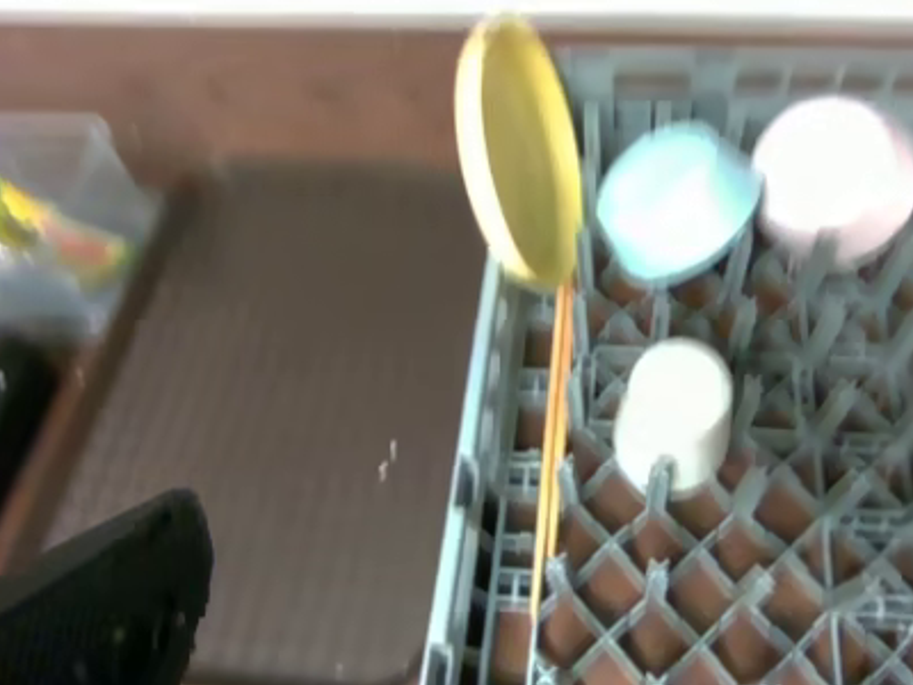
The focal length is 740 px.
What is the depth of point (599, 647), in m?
0.428
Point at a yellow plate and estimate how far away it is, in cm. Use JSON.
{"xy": [514, 122], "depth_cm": 51.2}
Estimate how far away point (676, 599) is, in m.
0.450
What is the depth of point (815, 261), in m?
0.507
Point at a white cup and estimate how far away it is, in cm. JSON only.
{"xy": [672, 425], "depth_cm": 40.5}
